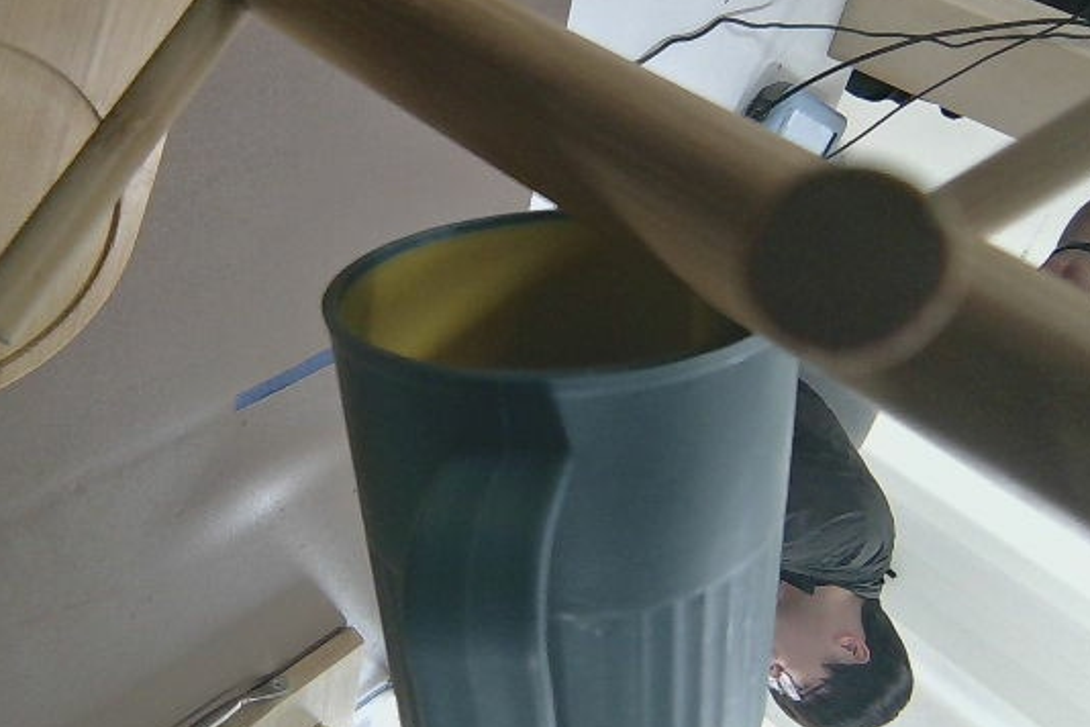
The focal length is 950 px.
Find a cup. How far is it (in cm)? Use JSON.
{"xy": [570, 435], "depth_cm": 13.1}
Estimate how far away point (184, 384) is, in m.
0.406
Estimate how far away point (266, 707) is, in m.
0.607
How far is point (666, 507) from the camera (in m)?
0.138
